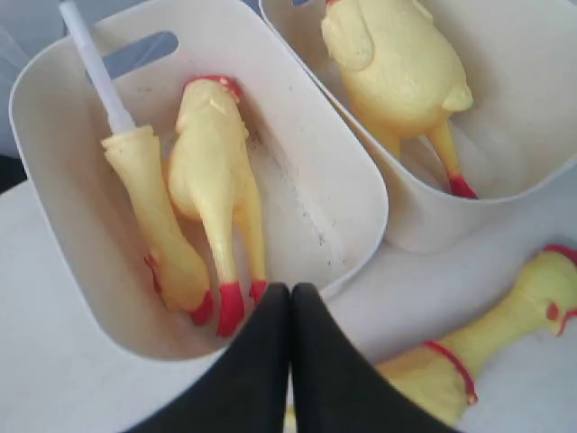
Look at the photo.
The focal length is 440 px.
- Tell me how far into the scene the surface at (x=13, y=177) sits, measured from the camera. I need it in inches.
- Around 18.6 inches.
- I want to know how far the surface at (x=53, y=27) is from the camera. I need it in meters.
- Around 0.460 meters.
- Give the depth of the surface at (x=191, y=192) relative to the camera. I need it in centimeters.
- Around 32.6 centimeters.
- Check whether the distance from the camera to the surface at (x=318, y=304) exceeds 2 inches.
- Yes.
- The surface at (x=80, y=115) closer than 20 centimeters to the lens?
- No.
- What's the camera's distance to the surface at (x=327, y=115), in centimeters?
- Around 28.3 centimeters.
